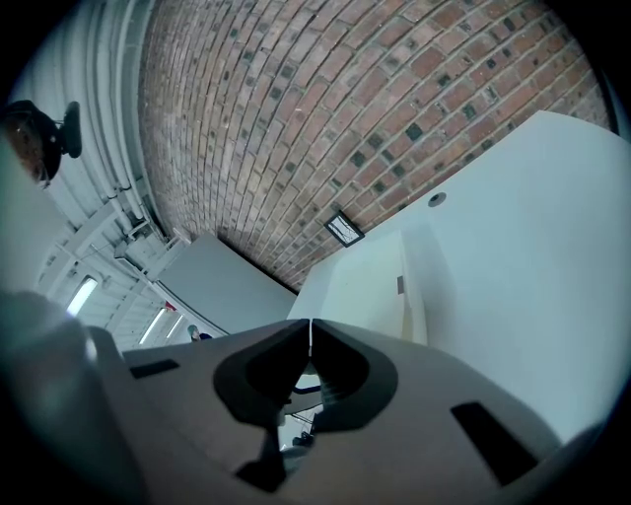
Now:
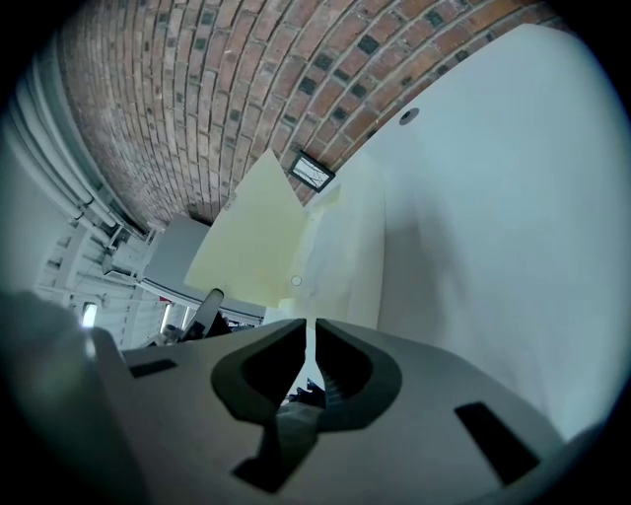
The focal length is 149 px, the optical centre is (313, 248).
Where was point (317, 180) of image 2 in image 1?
[348, 237]
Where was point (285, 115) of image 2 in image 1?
[333, 179]
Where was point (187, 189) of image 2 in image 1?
[224, 213]
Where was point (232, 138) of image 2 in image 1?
[282, 185]
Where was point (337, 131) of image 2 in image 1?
[374, 200]
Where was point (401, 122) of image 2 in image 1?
[430, 204]
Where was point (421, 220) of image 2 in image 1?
[438, 294]
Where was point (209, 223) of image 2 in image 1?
[234, 248]
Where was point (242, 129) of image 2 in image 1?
[293, 180]
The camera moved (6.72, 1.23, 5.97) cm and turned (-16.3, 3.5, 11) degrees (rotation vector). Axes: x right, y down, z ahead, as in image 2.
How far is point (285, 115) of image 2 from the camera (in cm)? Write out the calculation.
Match in image 1: (333, 179)
Lens distortion: too large to triangulate
Estimated depth ≈ 36.3 cm
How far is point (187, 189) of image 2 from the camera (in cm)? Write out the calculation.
Match in image 1: (224, 213)
Lens distortion: too large to triangulate
Estimated depth ≈ 71.2 cm
